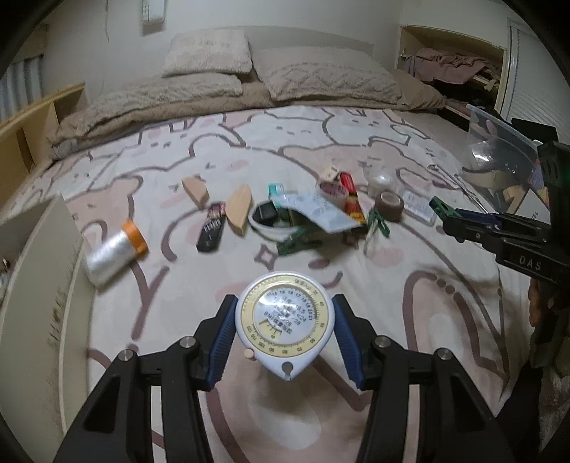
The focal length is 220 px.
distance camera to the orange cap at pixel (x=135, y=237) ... 213 mm
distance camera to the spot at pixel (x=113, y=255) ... 195 mm
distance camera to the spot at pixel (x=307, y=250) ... 238 mm
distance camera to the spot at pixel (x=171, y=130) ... 530 mm
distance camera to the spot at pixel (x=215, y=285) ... 207 mm
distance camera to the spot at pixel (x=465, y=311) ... 173 mm
